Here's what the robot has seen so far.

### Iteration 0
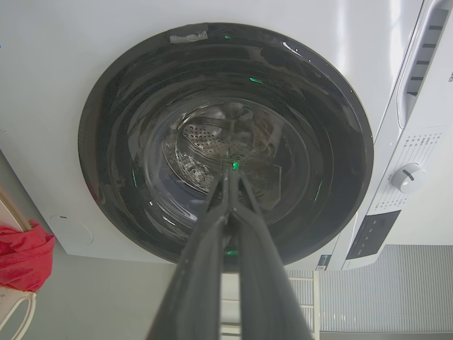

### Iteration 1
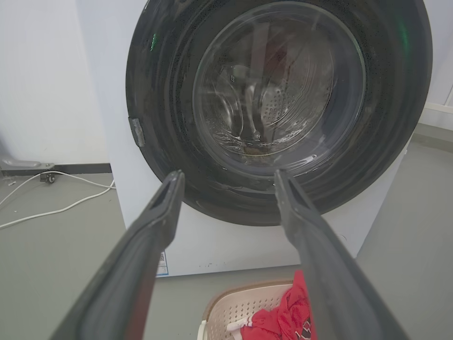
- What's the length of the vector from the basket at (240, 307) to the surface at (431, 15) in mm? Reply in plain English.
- ~661 mm
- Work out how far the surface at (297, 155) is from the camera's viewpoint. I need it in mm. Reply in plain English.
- Looks like 494 mm.
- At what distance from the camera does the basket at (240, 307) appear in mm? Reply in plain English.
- That's 500 mm.
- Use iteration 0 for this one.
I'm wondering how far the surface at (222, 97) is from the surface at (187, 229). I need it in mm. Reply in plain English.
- Close to 301 mm.
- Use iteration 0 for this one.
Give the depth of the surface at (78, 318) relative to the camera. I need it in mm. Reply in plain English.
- Its depth is about 693 mm.
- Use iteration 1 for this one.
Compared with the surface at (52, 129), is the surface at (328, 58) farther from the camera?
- nope
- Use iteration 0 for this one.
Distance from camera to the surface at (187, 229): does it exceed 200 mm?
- yep
